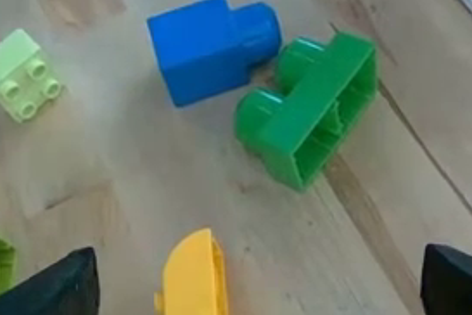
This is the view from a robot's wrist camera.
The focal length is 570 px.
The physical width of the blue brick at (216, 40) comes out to 58 millimetres.
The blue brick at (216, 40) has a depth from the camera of 251 millimetres.
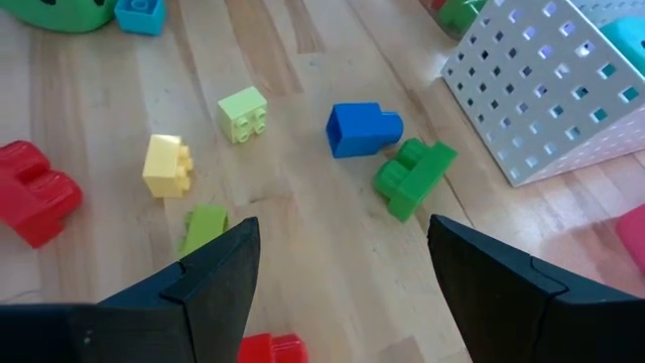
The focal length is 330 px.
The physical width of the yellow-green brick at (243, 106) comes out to 40 millimetres.
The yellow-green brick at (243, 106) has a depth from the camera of 242 millimetres.
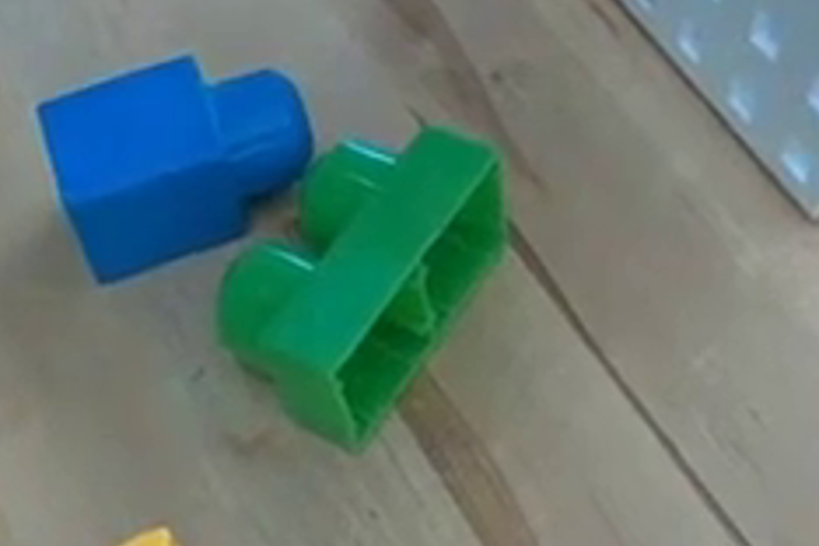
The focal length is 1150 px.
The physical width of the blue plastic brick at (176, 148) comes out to 58 millimetres.
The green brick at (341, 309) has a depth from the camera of 226 millimetres.
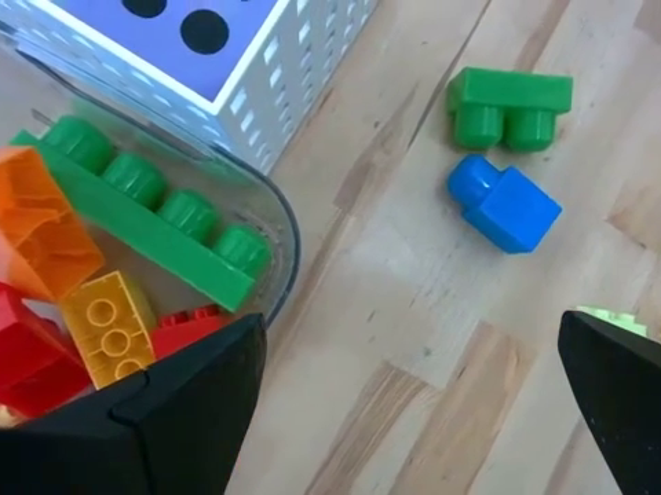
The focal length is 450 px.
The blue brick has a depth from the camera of 239 millimetres.
